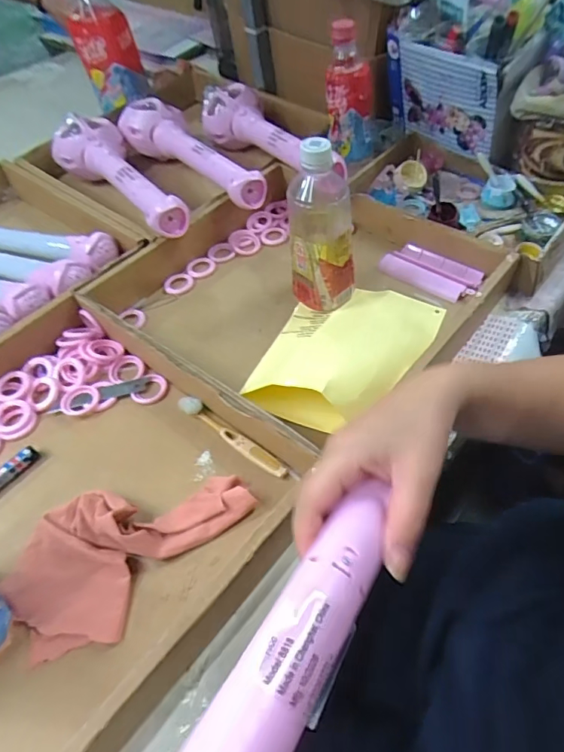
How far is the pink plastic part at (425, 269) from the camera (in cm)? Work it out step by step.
Opposite edges: (383, 256), (476, 292)
Physical span ≈ 12.4 cm
Span in pixels = √((476 - 383)² + (292 - 256)²) = 100 px
Focal length ≈ 490 px
Distance = focal length × physical span / span in pixels = 490 × 12.4 / 100 = 60.8 cm
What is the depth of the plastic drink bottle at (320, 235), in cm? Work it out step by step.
Opposite edges: (315, 137), (326, 313)
Physical span ≈ 19.0 cm
Span in pixels = √((326 - 315)² + (313 - 137)²) = 176 px
Distance = focal length × physical span / span in pixels = 490 × 19.0 / 176 = 52.9 cm
